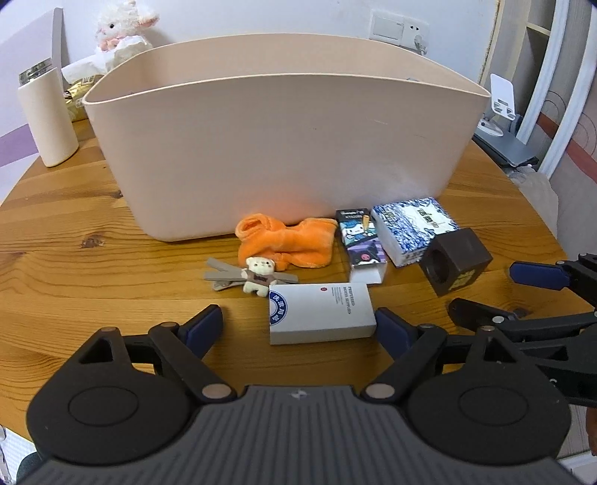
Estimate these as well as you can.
Is it the case that point (503, 281) is closer to the camera than the plush lamb at pixel (123, 33)? Return a boolean. Answer: True
Estimate the real-world distance between the white box at pixel (320, 311) and the blue-white tissue pack at pixel (414, 230). Answer in metres. Reply in plain English. Answer: Close to 0.093 metres.
I need the actual distance from the orange cloth at pixel (287, 242) to the bear hair clip at pixel (253, 276), not the on-screen one. Answer in metres. Reply in plain English. Answer: ~0.030 metres
Pick the farther one: the blue-white tissue pack at pixel (414, 230) or the phone stand at pixel (499, 105). Reply in plain English. Answer: My answer is the phone stand.
How far apart are the cartoon carton at pixel (363, 242) and the large beige tub at pixel (284, 149) in real space, point to point? Answer in metres. Reply in plain English. Answer: Around 0.077 metres.
Of the orange cloth at pixel (287, 242) and the large beige tub at pixel (284, 149), which sits deeper in the scene? Reply in plain English. Answer: The orange cloth, it's more distant.
